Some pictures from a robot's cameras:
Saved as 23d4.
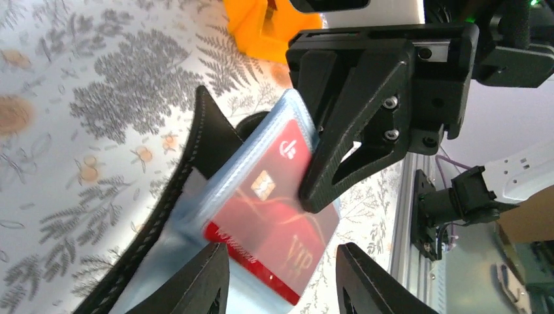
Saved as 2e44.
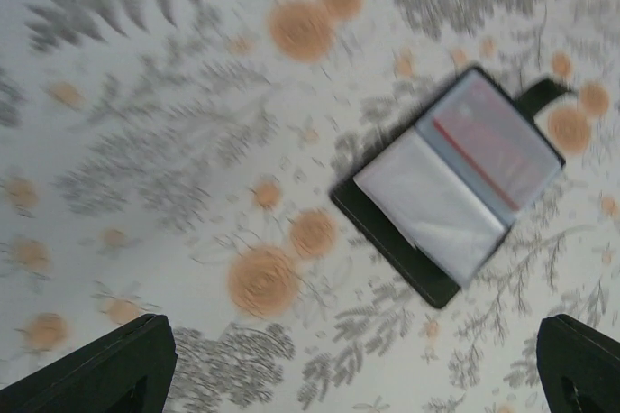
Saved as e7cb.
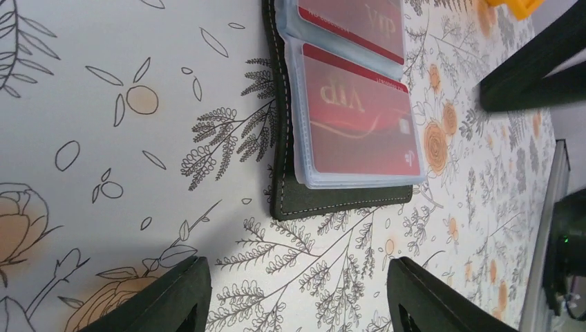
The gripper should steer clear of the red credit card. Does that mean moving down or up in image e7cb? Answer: down
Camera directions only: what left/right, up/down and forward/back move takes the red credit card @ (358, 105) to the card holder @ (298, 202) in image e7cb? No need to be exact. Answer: 3 centimetres to the left, then 4 centimetres down, then 2 centimetres back
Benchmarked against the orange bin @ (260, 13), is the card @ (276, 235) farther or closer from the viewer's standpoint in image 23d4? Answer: closer
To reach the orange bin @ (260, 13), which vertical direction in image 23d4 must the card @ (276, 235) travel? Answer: up
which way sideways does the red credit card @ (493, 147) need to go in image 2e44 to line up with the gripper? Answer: left
